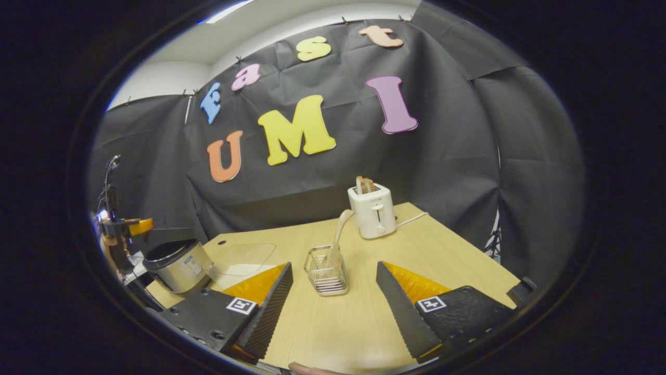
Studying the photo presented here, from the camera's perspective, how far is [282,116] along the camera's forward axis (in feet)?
2.38

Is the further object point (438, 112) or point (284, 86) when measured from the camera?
point (284, 86)

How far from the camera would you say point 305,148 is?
2.433 ft

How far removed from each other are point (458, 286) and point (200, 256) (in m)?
0.66

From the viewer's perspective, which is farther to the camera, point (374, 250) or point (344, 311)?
point (374, 250)

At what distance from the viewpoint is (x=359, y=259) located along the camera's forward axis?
1.457ft

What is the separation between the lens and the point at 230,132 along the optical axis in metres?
0.83

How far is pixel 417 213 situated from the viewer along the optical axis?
649 millimetres

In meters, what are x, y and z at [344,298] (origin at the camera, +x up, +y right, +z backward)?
(-0.219, 0.029, -0.296)

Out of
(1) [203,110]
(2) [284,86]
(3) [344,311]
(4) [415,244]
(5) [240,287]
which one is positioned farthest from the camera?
(1) [203,110]

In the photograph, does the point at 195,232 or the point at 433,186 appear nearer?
the point at 433,186

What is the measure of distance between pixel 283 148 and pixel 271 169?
0.442ft

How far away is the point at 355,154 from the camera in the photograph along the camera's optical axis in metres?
0.69

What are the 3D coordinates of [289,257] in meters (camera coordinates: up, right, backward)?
(-0.205, -0.137, -0.542)

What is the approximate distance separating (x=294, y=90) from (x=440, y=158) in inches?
31.08

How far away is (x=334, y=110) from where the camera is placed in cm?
65.8

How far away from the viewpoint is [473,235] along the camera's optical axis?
643 mm

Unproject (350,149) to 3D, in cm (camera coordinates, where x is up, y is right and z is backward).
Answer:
(25.7, 8.6, -69.2)

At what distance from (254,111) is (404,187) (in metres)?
0.91

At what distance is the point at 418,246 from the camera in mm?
420

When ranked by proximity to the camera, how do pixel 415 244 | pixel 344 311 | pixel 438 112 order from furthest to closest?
pixel 438 112 > pixel 415 244 > pixel 344 311

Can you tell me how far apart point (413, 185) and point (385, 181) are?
0.14 metres

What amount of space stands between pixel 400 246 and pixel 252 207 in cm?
79.1
